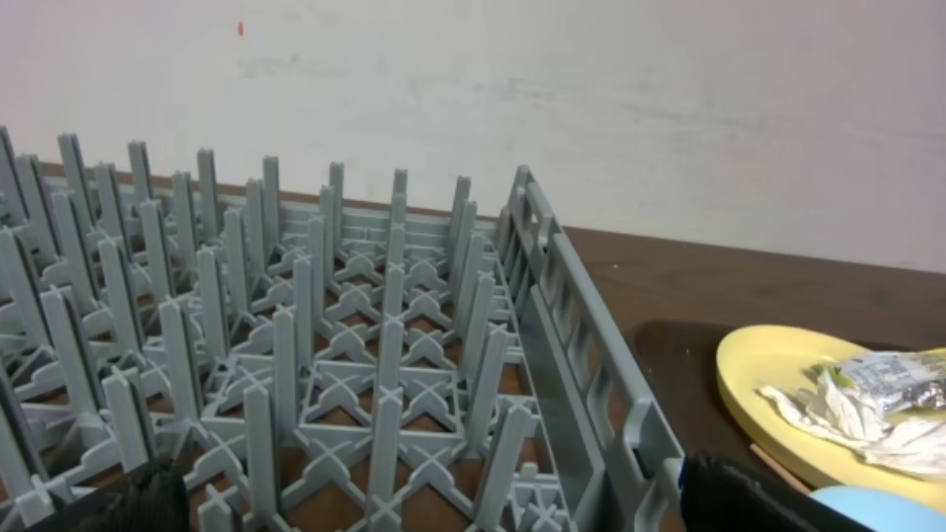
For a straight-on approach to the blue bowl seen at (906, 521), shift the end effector 0.24 metres to the right and 0.14 metres down.
